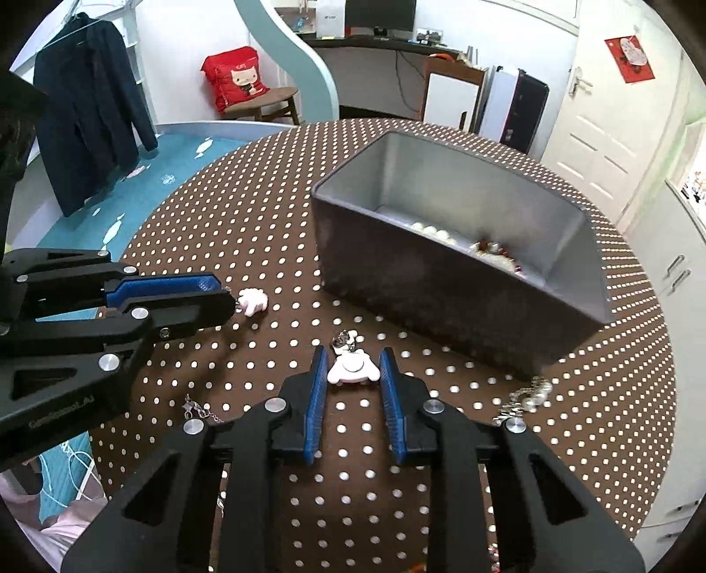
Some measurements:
### Depth estimate for the grey metal box @ x=441, y=282, please. Use millimetres. Number only.
110

### Which is further into the scene, the surface at x=472, y=283 or the surface at x=501, y=98?
surface at x=501, y=98

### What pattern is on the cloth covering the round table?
White polka dots on brown

### Report the depth value at the point @ x=340, y=340. Use millimetres. Number only.
134

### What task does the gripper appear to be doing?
It seems to be picking up small trinkets, perhaps to put them in the open box.

### Quick one: depth of the pink-white charm clip @ x=252, y=301? Use millimetres. Number only.
144

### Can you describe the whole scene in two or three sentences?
Black gripper jaws with blue pads reach over a round table covered with a brown cloth, where an open grey box and several small trinkets and chains lie. Behind the table are a blue floor, a dark garment hanging on the left, a red cushion on a wooden stool, a desk with a monitor, and a white door.

